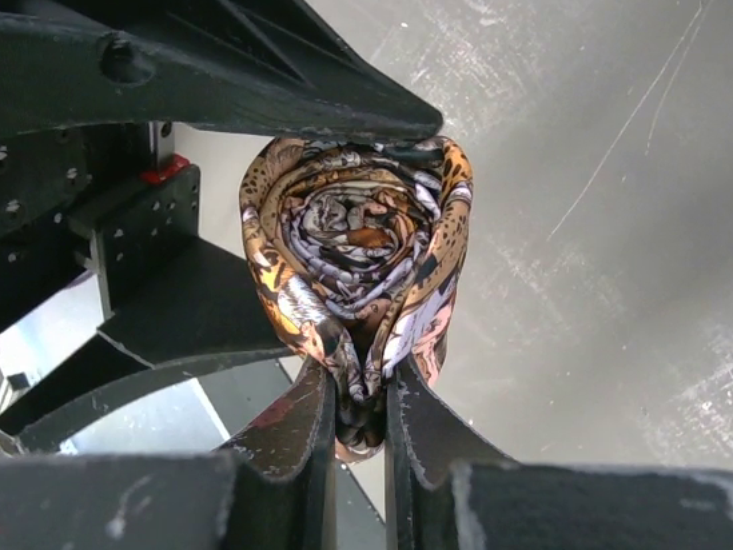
| farther item, the point at (245, 398) vs the point at (36, 172) | the point at (245, 398) |
| depth of the point at (231, 207) | 49 centimeters |
| the point at (411, 271) depth value | 13 centimeters |
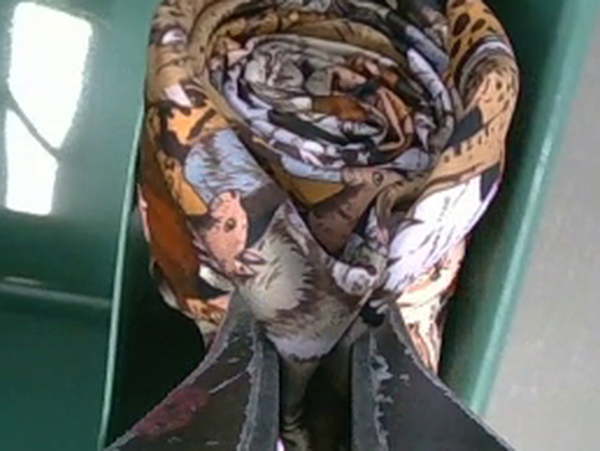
| farther item, the point at (252, 124) vs the point at (580, 215) | the point at (580, 215) |
| depth of the point at (84, 270) | 23 centimeters |
| the point at (294, 419) depth value | 9 centimeters |
